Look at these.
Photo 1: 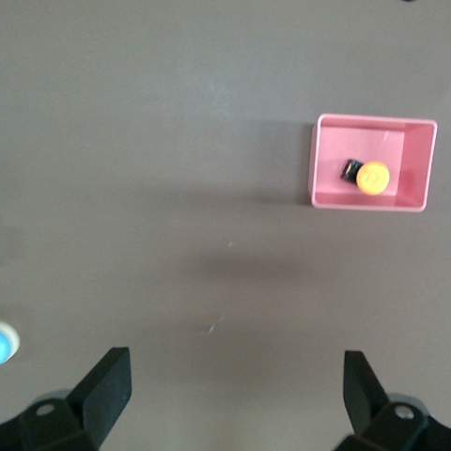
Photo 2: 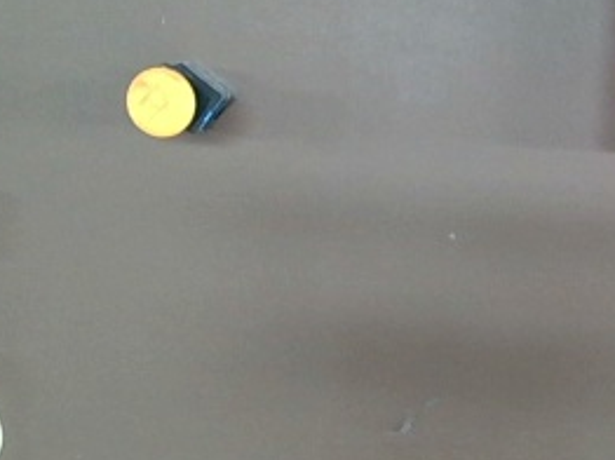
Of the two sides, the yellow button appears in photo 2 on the left.
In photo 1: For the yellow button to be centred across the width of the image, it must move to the left.
